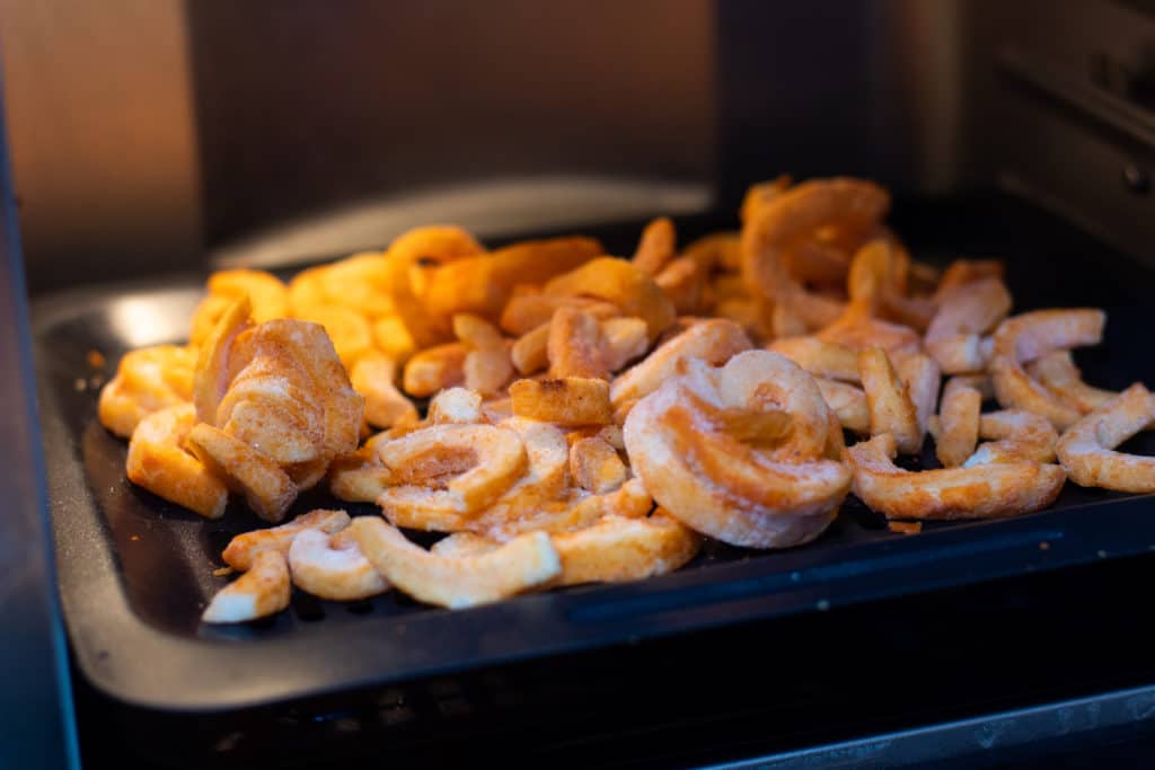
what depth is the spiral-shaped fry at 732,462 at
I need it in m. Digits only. 0.491
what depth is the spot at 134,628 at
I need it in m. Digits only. 0.473
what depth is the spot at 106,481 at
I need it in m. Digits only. 0.566
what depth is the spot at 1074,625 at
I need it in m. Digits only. 0.505
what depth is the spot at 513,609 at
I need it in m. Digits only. 0.471
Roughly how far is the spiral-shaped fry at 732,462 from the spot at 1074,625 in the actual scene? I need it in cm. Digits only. 9.2
